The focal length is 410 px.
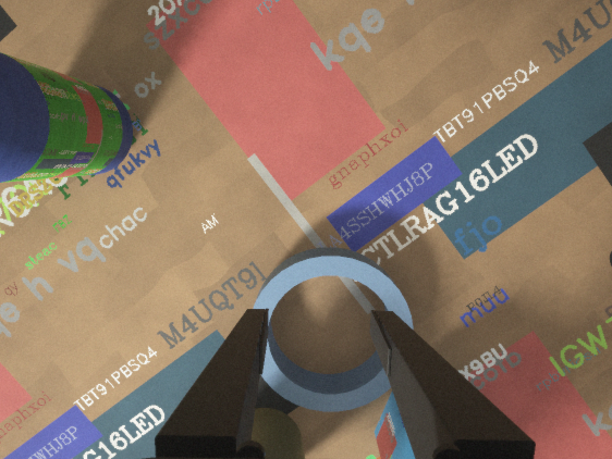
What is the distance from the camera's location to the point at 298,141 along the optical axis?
0.840ft

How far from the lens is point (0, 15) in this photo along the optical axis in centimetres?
24.3

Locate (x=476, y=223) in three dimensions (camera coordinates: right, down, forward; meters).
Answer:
(0.108, -0.004, 0.265)

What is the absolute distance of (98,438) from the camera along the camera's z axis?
292 millimetres

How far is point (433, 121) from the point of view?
0.25m

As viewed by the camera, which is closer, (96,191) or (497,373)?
(96,191)

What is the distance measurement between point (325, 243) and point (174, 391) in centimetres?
14.6

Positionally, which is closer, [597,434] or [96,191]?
[96,191]

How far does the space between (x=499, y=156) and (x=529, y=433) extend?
19.0 cm

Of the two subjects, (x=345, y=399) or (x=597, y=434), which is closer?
(x=345, y=399)

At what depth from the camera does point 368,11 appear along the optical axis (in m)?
0.24

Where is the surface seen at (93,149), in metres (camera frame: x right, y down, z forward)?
(-0.112, -0.042, 0.213)

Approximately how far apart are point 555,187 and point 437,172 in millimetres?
74

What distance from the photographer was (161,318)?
27.6 centimetres

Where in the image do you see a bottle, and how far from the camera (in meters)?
[26,121], 0.157 meters

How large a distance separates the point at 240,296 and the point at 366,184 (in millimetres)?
110

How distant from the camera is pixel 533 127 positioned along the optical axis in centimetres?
25.5

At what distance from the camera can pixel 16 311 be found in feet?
0.91
